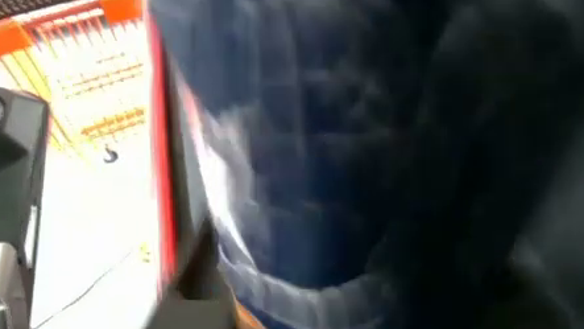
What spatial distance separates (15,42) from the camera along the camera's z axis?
639mm

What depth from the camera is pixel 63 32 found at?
66.3 cm

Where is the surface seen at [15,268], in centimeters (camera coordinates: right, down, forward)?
(-22.4, 8.5, 34.9)

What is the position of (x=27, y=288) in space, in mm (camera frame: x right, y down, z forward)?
(-222, 104, 360)

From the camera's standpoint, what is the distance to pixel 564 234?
0.182 metres

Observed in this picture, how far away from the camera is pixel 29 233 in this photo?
0.385 meters

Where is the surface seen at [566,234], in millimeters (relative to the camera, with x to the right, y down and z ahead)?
(119, 30, 182)

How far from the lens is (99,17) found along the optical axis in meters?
0.661

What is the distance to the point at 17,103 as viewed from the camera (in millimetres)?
465

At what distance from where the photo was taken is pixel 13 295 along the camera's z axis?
34.0 centimetres

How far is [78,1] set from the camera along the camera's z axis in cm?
63.3

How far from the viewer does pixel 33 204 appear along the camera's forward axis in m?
0.406
